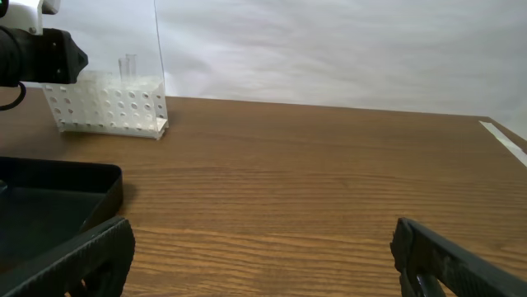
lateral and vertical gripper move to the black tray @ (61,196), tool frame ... Left by 256 mm; down by 135 mm
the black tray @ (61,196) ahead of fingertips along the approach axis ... 190 mm
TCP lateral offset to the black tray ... Left by 256 mm
